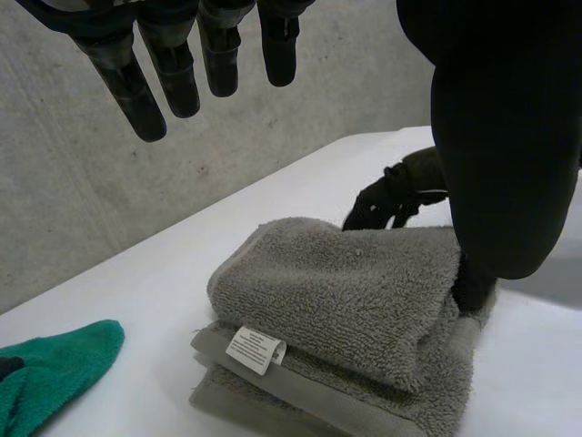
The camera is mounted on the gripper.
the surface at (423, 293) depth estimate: 0.206 meters
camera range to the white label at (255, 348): 0.232 meters
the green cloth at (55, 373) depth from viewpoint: 0.303 meters
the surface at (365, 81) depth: 1.016 meters
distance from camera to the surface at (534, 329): 0.244 meters
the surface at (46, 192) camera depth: 0.570 meters
